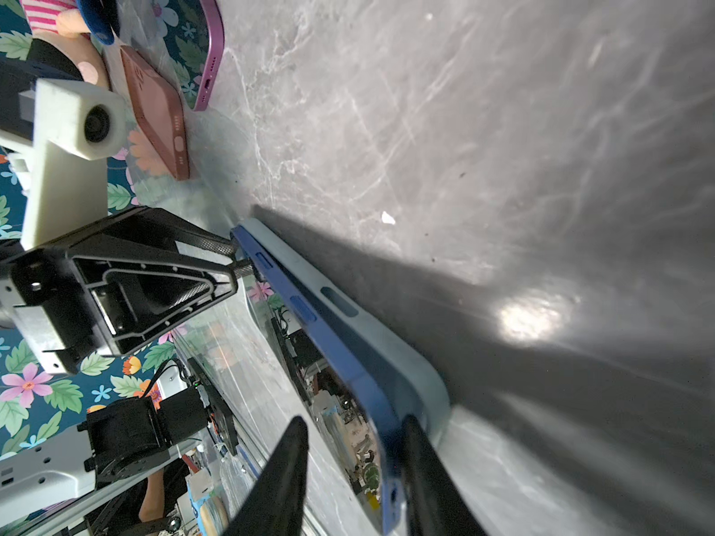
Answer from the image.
Input: Range to the spot at pixel (434, 359) (inches)? Answer in JSON.
Output: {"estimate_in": 4.1}
Input: Range to the spot at pixel (280, 331) (inches)? Answer in JSON.
Output: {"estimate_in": 6.0}
Input: Range to the spot at pixel (584, 472) (inches)? Answer in JSON.
Output: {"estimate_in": 3.1}
Input: Range to the spot at pixel (349, 240) (inches)? Answer in JSON.
Output: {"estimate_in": 4.8}
